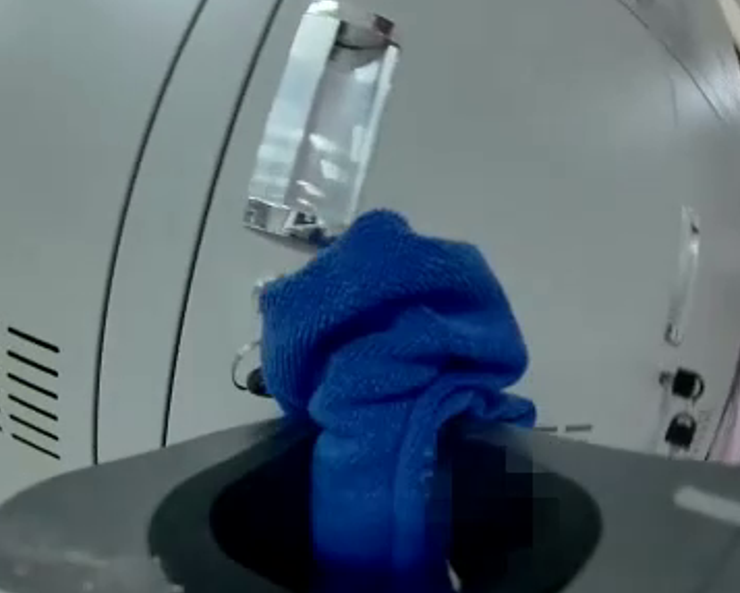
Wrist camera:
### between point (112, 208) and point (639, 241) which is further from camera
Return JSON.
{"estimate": "point (639, 241)"}

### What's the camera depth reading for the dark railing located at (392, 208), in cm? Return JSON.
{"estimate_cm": null}

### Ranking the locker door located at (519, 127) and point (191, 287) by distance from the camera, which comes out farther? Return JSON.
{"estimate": "locker door located at (519, 127)"}

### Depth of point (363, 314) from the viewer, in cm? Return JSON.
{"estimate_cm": 8.4}

